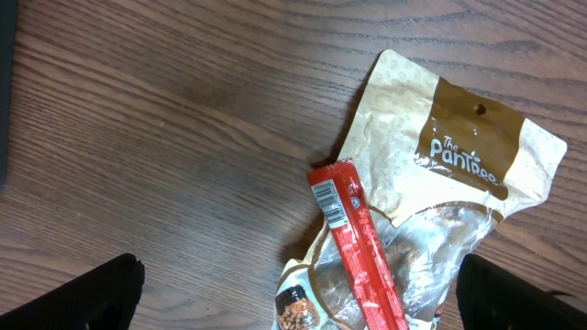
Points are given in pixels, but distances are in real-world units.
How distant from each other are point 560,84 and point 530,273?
0.499ft

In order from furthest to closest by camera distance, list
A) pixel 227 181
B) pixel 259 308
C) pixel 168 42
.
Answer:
1. pixel 259 308
2. pixel 227 181
3. pixel 168 42

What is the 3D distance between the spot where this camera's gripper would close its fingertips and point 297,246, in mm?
145

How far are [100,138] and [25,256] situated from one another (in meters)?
0.127

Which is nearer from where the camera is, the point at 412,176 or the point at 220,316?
the point at 412,176

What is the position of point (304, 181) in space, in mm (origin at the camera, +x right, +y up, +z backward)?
(7, -11, -221)

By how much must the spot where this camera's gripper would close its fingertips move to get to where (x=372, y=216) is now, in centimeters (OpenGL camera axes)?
(5.5, -0.2, -11.3)

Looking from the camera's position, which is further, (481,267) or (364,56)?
(364,56)

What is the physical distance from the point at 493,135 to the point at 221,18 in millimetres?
194

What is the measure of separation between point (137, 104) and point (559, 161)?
303mm

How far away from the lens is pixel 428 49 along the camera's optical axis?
0.195 m

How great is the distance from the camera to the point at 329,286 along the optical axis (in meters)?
0.216

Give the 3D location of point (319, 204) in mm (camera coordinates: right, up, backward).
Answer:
(17, -27, -205)

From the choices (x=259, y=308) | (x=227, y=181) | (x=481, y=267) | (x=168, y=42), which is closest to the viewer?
(x=481, y=267)

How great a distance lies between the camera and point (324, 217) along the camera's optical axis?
8.63 inches

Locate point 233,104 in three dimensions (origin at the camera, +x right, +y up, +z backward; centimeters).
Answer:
(-4.2, 4.3, -20.5)

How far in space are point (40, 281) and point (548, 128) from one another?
41.5 cm

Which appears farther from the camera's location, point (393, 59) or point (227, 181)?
point (227, 181)

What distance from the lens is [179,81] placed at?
0.658 ft

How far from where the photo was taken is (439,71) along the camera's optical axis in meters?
0.199

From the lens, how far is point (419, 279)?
0.208m

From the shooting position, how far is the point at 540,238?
9.26 inches

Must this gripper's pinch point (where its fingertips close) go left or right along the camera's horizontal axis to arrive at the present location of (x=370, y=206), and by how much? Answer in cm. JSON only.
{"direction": "right", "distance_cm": 5.3}

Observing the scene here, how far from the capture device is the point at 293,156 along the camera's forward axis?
0.216 metres

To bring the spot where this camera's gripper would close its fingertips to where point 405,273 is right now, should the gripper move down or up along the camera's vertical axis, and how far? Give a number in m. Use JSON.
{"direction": "down", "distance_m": 0.042}

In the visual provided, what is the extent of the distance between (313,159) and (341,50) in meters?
0.076

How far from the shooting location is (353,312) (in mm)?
213
